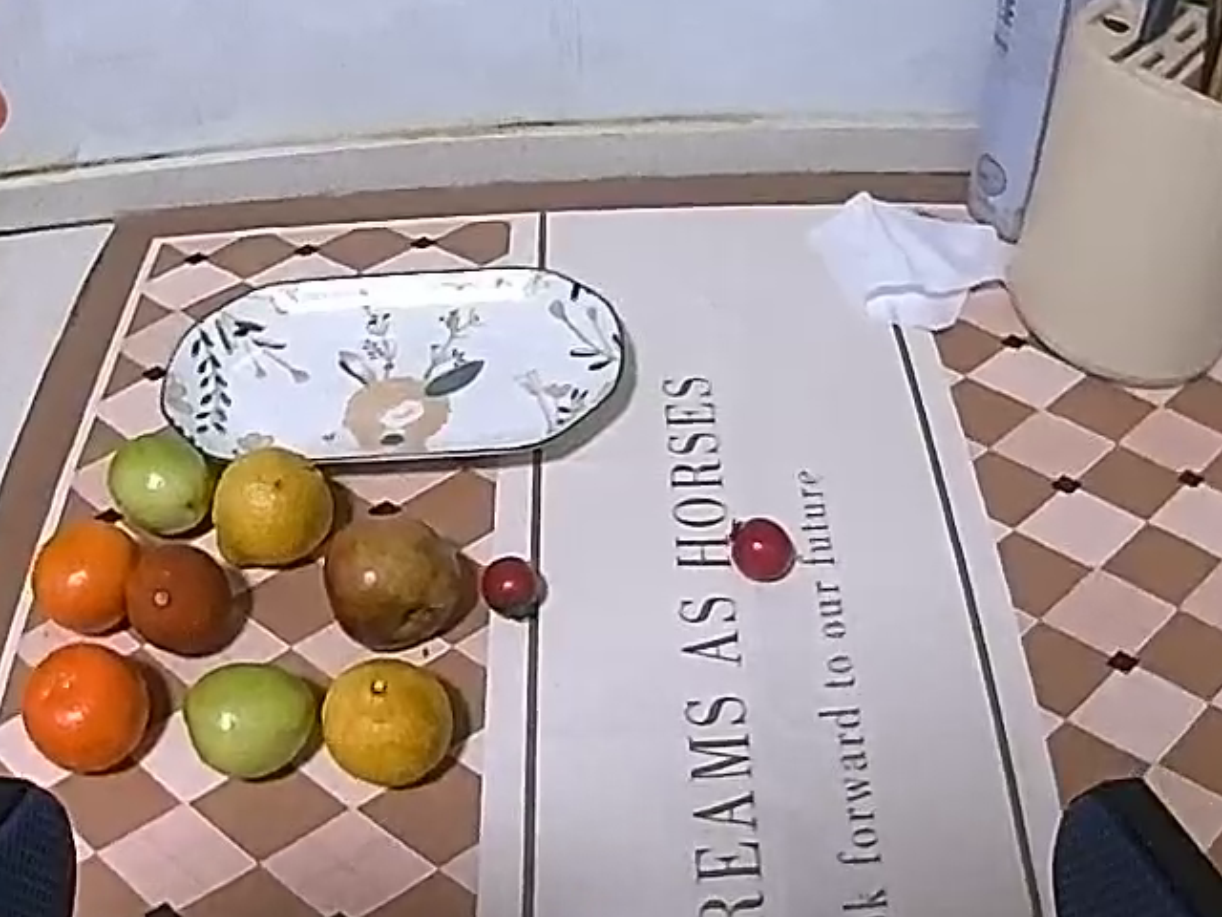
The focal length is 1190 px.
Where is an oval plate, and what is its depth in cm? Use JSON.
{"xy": [554, 348], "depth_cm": 72.2}
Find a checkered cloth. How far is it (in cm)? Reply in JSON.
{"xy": [1203, 530], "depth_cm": 60.6}
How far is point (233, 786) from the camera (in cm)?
53.6
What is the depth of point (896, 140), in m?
0.828
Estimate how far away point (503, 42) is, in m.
0.783
